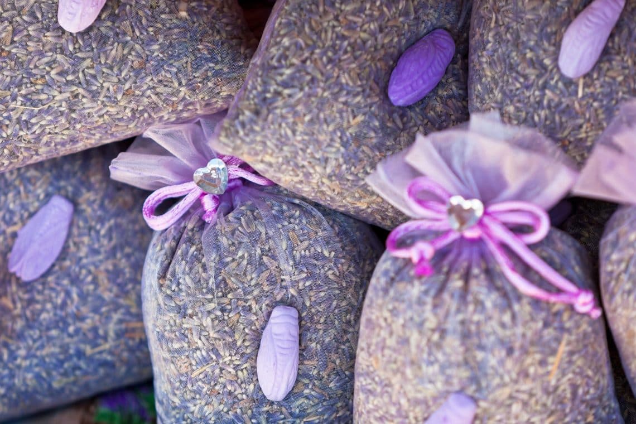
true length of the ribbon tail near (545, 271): 4.8 cm
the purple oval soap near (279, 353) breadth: 1.5 cm
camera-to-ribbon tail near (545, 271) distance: 34.1 cm
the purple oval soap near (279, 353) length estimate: 3.8 cm
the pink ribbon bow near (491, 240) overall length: 7.8 cm
